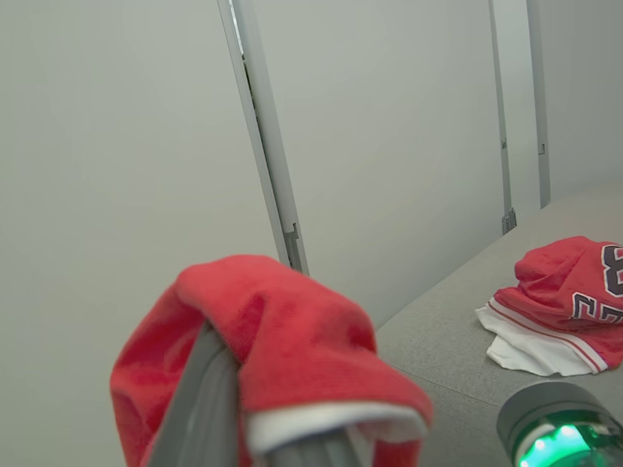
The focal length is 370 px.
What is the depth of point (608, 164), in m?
1.054
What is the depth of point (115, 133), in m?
0.568
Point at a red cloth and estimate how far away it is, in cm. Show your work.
Location: (593, 283)
Opposite edges: (565, 331), (614, 243)
Size in pixels = √((614 - 565)² + (331 - 243)²) = 101 px
Physical size ≈ 11.9 cm
Distance = focal length × physical size / size in pixels = 370 × 11.9 / 101 = 43.6 cm
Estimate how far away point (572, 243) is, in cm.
47.0
